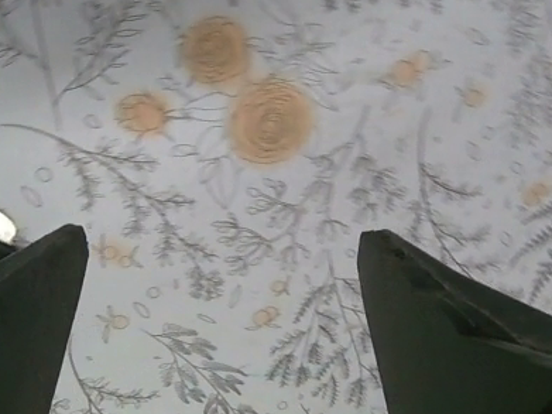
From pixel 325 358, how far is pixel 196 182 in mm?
138

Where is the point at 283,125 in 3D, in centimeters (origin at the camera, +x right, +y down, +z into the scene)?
(0.3, -3.7, 24.4)

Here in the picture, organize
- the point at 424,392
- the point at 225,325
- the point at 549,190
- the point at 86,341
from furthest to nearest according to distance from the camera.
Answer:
the point at 549,190 > the point at 225,325 > the point at 86,341 > the point at 424,392

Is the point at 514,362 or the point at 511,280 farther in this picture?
the point at 511,280

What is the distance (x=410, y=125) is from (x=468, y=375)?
18.9cm

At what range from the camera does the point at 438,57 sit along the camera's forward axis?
0.827 ft

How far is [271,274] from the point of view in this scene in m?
0.281

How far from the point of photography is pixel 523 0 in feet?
0.828

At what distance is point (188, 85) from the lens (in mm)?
222

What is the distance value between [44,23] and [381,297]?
0.153m

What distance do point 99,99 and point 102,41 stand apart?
0.076ft

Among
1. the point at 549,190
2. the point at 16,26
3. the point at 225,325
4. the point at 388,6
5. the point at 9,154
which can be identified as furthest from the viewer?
the point at 549,190

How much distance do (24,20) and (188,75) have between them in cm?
6.5

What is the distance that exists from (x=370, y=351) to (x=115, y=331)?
14.9cm

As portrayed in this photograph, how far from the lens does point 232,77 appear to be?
0.226m

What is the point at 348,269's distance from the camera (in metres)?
0.295

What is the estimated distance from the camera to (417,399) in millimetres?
114

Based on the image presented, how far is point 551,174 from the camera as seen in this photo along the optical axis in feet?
1.012

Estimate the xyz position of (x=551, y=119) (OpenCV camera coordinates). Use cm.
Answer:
(14.1, -4.5, 29.0)

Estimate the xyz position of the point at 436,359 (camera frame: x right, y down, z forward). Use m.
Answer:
(0.029, 0.027, 0.103)

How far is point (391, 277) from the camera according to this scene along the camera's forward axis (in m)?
0.129

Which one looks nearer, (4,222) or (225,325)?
(4,222)

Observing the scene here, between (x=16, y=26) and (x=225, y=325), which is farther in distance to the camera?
(x=225, y=325)
